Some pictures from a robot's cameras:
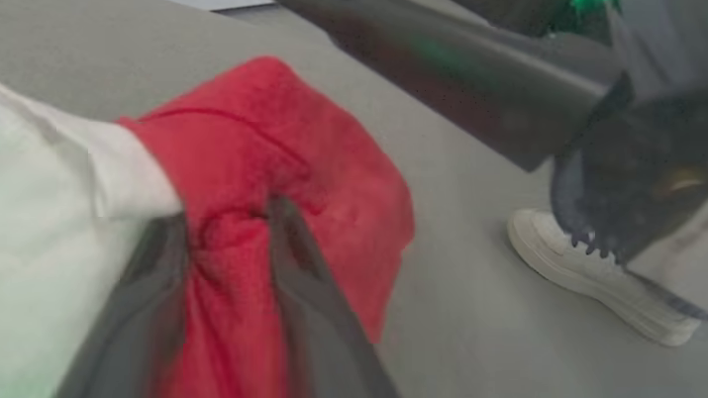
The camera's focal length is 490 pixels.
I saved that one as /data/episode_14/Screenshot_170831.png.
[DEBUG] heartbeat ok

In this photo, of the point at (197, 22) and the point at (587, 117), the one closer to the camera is the point at (587, 117).
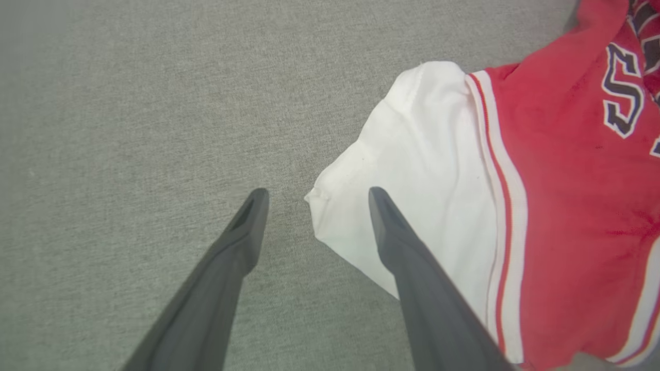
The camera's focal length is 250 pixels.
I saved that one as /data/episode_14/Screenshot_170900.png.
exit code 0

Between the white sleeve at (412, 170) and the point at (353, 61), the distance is 92 mm.
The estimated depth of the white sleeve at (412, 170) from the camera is 144 mm.
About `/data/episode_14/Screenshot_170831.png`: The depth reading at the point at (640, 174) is 118 mm.
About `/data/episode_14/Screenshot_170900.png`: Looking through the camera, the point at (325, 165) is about 153 mm away.
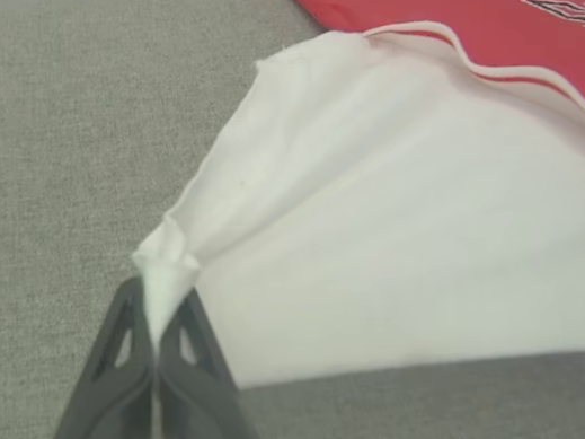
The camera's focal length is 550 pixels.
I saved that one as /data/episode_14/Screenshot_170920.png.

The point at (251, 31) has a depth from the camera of 294 mm.
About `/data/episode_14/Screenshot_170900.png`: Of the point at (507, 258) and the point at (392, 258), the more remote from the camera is the point at (507, 258).
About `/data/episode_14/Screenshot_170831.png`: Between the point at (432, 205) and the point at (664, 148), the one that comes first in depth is the point at (664, 148).
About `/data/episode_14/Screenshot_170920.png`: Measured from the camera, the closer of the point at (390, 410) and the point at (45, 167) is the point at (390, 410).
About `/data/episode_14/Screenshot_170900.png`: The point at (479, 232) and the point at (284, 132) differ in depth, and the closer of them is the point at (479, 232).
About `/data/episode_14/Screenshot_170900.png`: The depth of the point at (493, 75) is 156 mm.
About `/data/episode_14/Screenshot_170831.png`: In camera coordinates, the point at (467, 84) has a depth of 119 mm.
